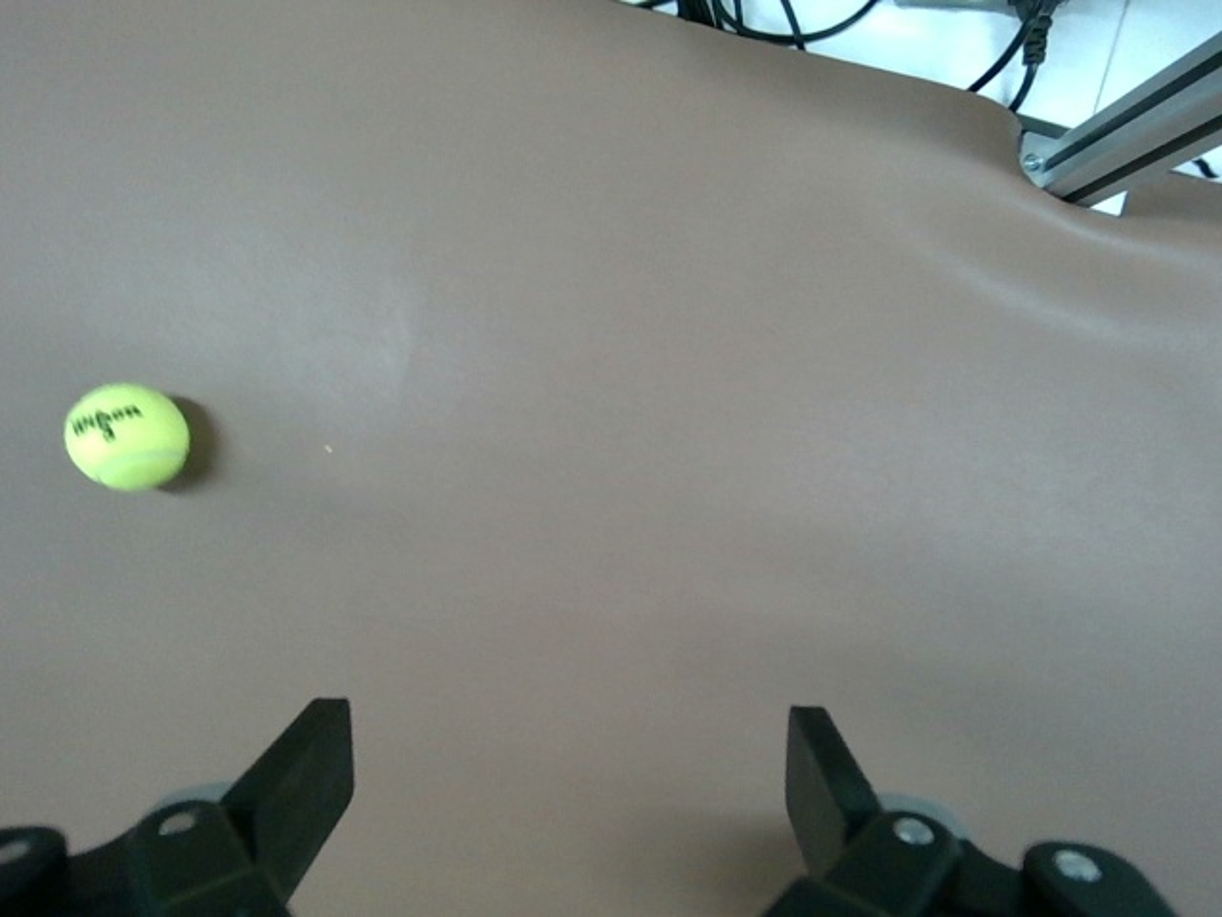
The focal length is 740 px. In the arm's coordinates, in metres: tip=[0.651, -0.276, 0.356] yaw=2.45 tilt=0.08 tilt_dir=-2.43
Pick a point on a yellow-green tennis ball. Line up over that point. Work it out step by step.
Yellow-green tennis ball: at (125, 430)
Going straight down, the gripper lands at: (597, 553)
Offset right in the picture ≈ -0.294 m
Offset up in the picture ≈ 0.090 m
Picture right, in the arm's axes = (cos(yaw), sin(yaw)) = (cos(2.45), sin(2.45)) = (-0.770, 0.638)
Picture up, in the arm's axes = (-sin(yaw), cos(yaw)) = (-0.638, -0.770)
Move = offset right * picture right + offset up * picture up = -0.294 * (-0.770, 0.638) + 0.090 * (-0.638, -0.770) = (0.169, -0.257) m
Target = tip + move = (0.651, -0.276) + (0.169, -0.257) = (0.820, -0.533) m
Length of the move = sqrt(0.169^2 + (-0.257)^2) = 0.308 m
Lined up already (within 0.02 m)? 0.308 >= 0.02, so no
